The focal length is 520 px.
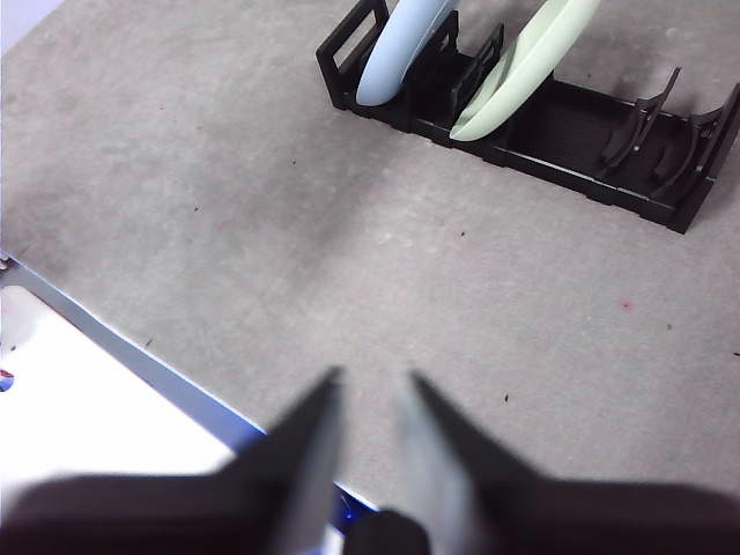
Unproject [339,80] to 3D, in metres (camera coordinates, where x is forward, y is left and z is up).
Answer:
(0.581, 0.044, 0.218)

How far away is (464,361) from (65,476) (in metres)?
0.374

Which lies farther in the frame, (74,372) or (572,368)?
(74,372)

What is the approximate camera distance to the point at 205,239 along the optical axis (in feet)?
1.846

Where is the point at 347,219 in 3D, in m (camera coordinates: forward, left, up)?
(0.543, 0.033, 0.059)

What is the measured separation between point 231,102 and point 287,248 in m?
0.236

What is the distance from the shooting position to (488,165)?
543mm

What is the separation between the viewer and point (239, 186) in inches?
23.16

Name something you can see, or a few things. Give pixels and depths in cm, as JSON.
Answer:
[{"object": "pale green plate", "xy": [526, 68], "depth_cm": 40.4}, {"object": "blue plate", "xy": [393, 52], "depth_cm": 46.2}, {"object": "black plate rack", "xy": [577, 146], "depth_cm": 52.6}]

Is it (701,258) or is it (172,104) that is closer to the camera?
(701,258)

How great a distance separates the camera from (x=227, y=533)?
53 millimetres

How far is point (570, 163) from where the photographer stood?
0.518m

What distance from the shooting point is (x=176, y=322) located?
1.719ft

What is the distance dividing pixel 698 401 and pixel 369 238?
1.039ft

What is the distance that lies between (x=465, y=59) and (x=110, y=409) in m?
0.518

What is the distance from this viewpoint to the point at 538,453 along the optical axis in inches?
16.27

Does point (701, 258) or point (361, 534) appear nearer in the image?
point (361, 534)

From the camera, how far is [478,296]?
18.91 inches
